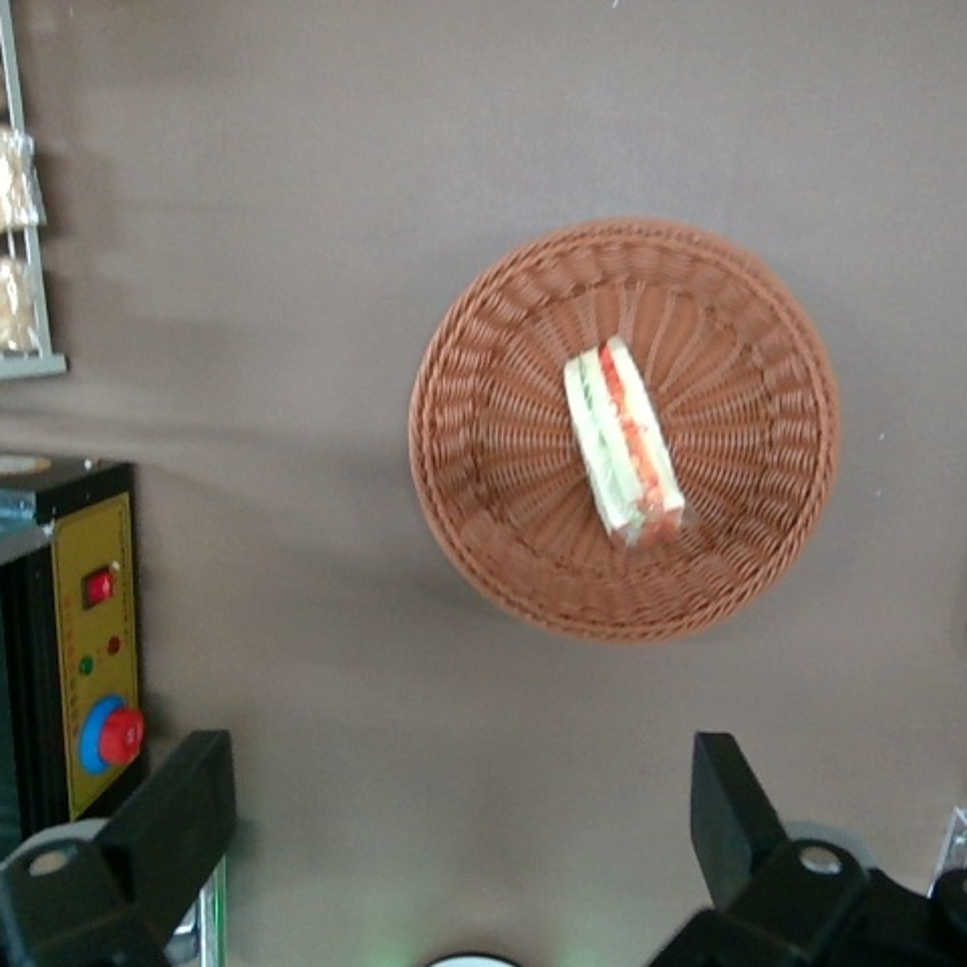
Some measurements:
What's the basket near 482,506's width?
28.9 cm
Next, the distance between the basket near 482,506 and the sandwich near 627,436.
14.1 cm
